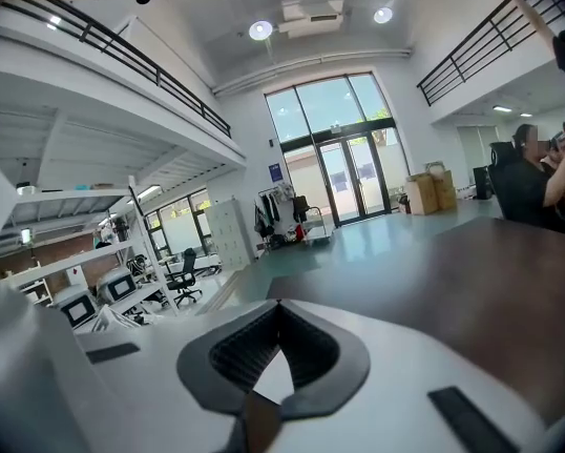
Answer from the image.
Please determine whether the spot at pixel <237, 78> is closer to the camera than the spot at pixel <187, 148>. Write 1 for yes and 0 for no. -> 0
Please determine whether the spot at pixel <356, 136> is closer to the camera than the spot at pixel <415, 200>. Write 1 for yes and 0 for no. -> 0
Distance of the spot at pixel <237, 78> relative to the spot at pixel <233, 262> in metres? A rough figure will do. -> 5.0m
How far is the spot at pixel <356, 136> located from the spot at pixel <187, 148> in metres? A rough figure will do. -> 4.2m
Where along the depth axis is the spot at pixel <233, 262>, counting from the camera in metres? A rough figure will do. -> 4.1m
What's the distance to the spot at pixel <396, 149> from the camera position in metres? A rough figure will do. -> 3.7m
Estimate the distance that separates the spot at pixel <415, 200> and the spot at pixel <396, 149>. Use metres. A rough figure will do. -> 1.7m
